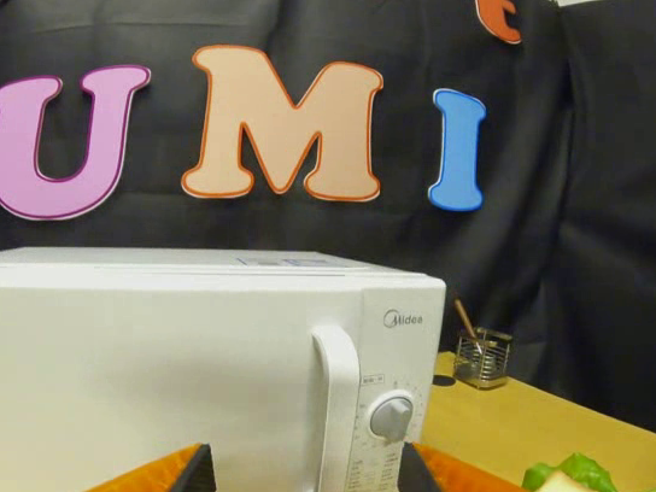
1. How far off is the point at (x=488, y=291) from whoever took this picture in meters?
0.848
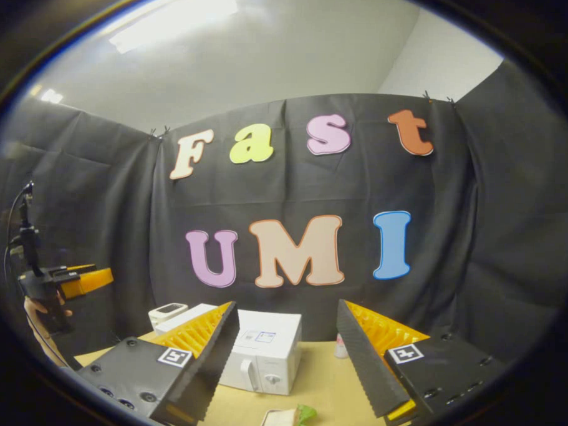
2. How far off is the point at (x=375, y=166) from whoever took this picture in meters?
0.748
